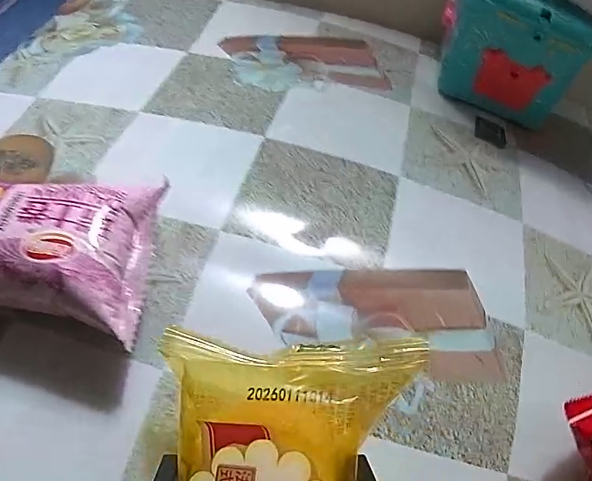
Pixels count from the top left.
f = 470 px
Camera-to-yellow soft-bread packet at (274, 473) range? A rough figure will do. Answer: approx. 9 centimeters
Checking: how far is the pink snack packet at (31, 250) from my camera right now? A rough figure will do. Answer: approx. 13 centimeters
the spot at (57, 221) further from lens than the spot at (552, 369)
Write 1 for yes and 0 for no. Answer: 0
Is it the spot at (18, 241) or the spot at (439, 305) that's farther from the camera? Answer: the spot at (439, 305)
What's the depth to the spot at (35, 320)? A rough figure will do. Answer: approx. 16 centimeters
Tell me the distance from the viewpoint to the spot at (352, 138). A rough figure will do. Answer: approx. 23 centimeters
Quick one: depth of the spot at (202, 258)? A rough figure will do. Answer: approx. 18 centimeters
